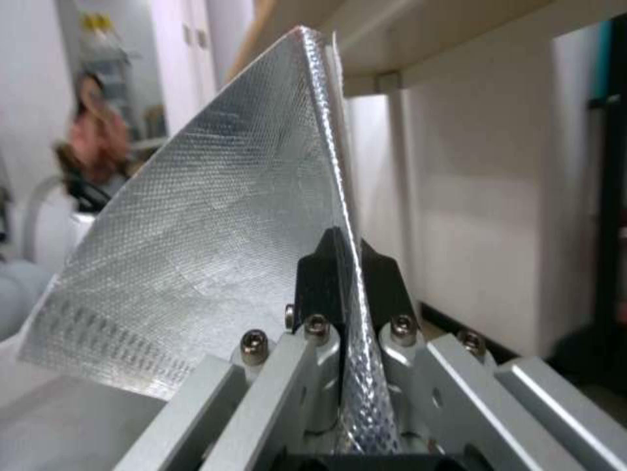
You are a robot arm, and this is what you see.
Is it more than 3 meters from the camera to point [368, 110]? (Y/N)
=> N
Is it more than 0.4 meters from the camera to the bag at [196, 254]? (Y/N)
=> N
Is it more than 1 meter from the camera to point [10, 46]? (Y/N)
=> Y
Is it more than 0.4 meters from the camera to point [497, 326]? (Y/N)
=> Y
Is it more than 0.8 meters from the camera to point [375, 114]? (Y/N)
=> Y
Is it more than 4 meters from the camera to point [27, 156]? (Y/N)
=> N
